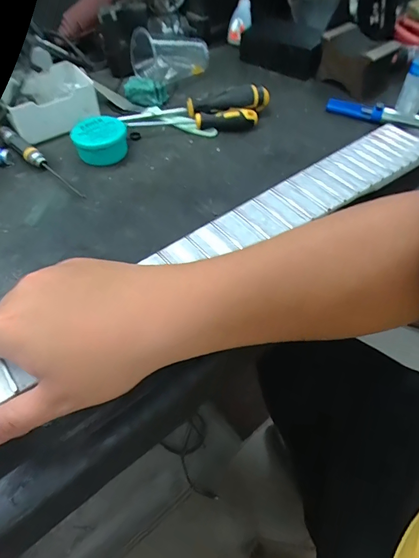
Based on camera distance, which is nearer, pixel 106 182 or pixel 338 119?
pixel 106 182

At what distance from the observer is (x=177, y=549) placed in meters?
0.853

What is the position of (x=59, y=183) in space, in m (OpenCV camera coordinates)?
(-0.169, -0.108, 0.432)

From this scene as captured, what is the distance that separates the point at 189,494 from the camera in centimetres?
90.1

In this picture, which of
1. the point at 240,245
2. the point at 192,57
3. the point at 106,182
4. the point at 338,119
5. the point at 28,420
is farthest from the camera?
the point at 192,57

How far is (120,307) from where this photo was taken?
23.1 centimetres

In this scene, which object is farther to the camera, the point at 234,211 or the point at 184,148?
the point at 184,148

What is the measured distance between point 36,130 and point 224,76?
31.0cm

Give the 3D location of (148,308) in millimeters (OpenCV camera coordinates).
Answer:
(-37, 18, 232)

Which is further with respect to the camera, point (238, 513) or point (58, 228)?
point (238, 513)

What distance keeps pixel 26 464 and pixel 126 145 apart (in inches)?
14.34

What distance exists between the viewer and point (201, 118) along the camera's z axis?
1.581 feet

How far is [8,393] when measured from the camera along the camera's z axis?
250mm

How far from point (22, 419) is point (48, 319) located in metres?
0.065

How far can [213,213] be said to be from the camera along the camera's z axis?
0.412m

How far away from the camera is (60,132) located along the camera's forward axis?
1.567 ft

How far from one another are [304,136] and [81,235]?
30.5 centimetres

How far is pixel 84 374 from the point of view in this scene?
0.226 m

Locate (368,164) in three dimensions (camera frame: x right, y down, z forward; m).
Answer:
(0.171, -0.123, 0.409)

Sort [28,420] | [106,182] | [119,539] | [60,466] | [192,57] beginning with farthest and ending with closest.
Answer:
[119,539]
[192,57]
[106,182]
[60,466]
[28,420]

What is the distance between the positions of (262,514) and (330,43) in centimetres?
94.5

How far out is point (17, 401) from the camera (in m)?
0.233

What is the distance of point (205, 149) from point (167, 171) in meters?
0.062
